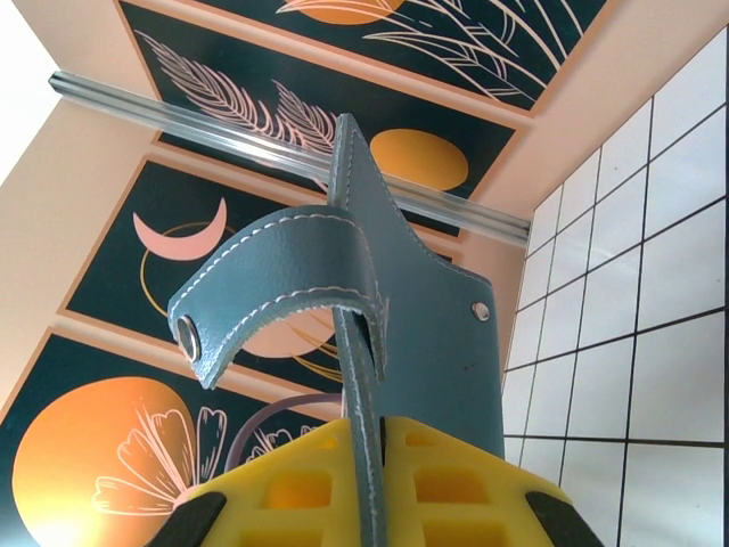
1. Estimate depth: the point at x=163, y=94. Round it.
approximately 82 centimetres
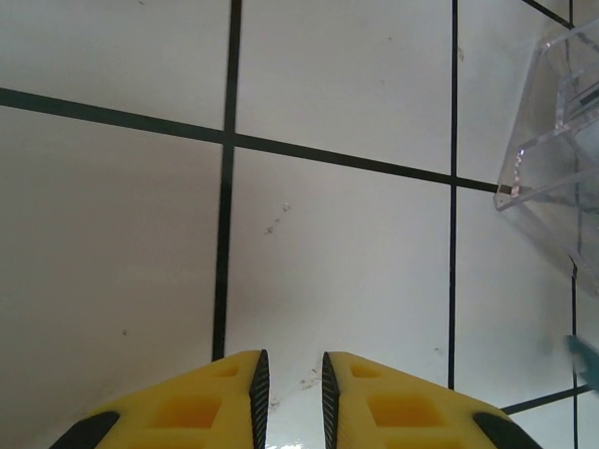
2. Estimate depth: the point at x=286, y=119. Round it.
approximately 13 centimetres
